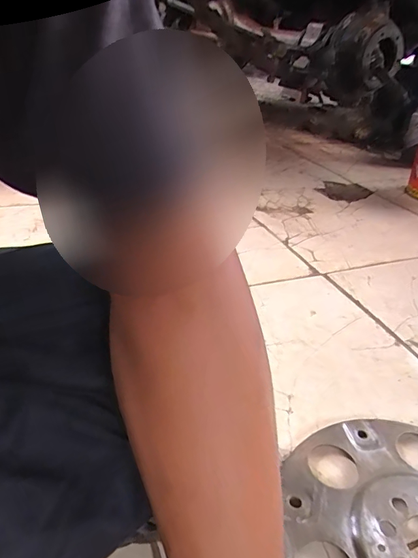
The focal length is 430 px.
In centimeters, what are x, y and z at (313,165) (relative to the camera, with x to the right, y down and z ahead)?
(30.7, -33.1, 126.4)

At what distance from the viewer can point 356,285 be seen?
0.731 meters

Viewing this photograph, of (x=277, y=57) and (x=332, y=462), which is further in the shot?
(x=277, y=57)

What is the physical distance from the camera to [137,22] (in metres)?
0.194

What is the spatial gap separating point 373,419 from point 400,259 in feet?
1.450

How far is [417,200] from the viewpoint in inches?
42.74

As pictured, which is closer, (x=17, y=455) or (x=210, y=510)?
(x=210, y=510)

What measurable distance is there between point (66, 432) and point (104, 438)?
2.3 cm

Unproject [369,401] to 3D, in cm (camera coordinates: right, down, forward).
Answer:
(19.2, 14.6, 51.7)

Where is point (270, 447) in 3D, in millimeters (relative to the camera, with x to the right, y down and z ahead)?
(32, 88, 224)

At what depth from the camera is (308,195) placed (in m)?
1.087

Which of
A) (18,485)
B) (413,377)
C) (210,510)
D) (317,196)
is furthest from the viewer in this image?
(317,196)

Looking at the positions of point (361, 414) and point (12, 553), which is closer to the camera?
point (12, 553)

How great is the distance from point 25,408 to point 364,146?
60.04 inches

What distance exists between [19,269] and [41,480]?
0.483 ft

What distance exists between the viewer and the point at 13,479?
230 mm

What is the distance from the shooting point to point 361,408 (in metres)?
0.507

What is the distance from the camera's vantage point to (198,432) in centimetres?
20.7

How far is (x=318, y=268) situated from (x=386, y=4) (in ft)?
2.232

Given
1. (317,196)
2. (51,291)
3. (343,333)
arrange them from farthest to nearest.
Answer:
(317,196) → (343,333) → (51,291)

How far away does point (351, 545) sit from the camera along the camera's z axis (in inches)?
14.06

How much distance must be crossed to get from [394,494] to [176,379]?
0.305 metres

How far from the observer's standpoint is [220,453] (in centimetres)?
20.7
